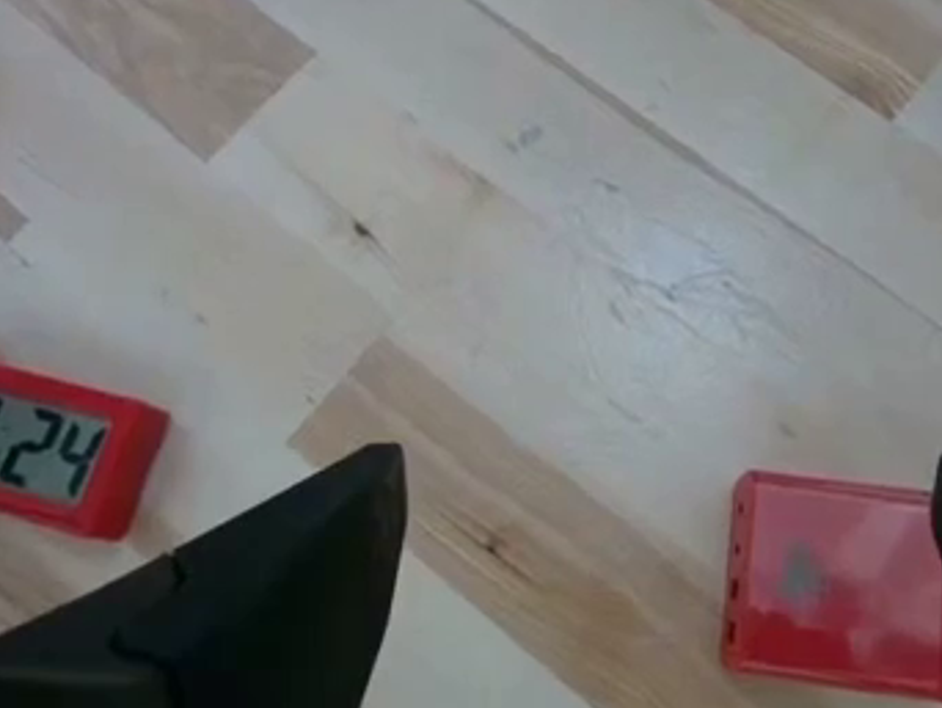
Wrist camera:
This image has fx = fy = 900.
The sideways direction that takes the gripper away from the red plug-like block at (844, 618) is left.
The vertical direction in the image that takes the gripper away from the red plug-like block at (844, 618) is up.
